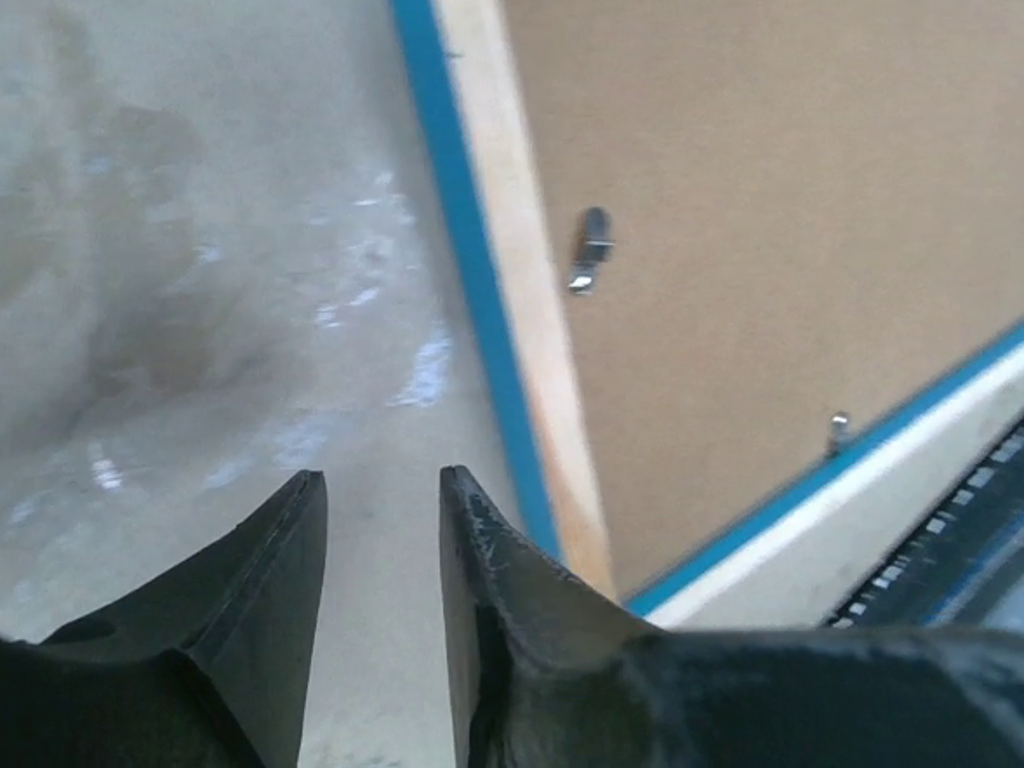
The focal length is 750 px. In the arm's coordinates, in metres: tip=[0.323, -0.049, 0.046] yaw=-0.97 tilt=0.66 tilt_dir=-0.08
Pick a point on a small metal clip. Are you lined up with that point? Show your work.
Small metal clip: pixel (593, 251)
Where the gripper would land if lowered vertically: (323, 416)
Offset right in the image: about 0.072 m
Offset up in the image: about 0.036 m
Image right, in the arm's axes = (cos(yaw), sin(yaw)) = (cos(-0.97), sin(-0.97)) = (0.565, -0.825)
Image up, in the arm's axes = (-sin(yaw), cos(yaw)) = (0.825, 0.565)
Move = offset right * image right + offset up * image up = 0.072 * (0.565, -0.825) + 0.036 * (0.825, 0.565) = (0.070, -0.039) m
Goal = tip + move = (0.323, -0.049) + (0.070, -0.039) = (0.393, -0.088) m
Length of the move = sqrt(0.070^2 + (-0.039)^2) = 0.080 m
Lined up (within 0.02 m)? 0.080 >= 0.02, so no
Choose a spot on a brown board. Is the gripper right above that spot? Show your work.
Brown board: pixel (838, 108)
Where the gripper would land if lowered vertically: (323, 416)
Offset right in the image: about 0.160 m
Offset up in the image: about 0.071 m
Image right, in the arm's axes = (cos(yaw), sin(yaw)) = (cos(-0.97), sin(-0.97)) = (0.565, -0.825)
Image up, in the arm's axes = (-sin(yaw), cos(yaw)) = (0.825, 0.565)
Move = offset right * image right + offset up * image up = 0.160 * (0.565, -0.825) + 0.071 * (0.825, 0.565) = (0.149, -0.092) m
Goal = tip + move = (0.323, -0.049) + (0.149, -0.092) = (0.472, -0.141) m
Length of the move = sqrt(0.149^2 + (-0.092)^2) = 0.175 m
Lined up (within 0.02 m)? 0.175 >= 0.02, so no
